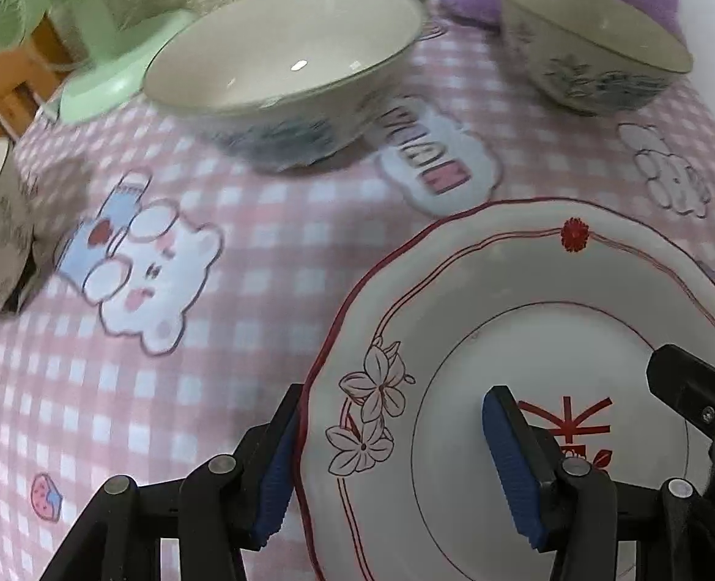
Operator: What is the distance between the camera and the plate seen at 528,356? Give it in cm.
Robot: 12.5 cm
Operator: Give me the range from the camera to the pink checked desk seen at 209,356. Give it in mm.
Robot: 145 mm
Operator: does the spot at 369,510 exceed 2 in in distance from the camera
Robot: yes
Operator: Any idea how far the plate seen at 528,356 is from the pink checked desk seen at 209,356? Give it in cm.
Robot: 12.5 cm
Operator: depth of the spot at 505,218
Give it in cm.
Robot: 12.4 cm
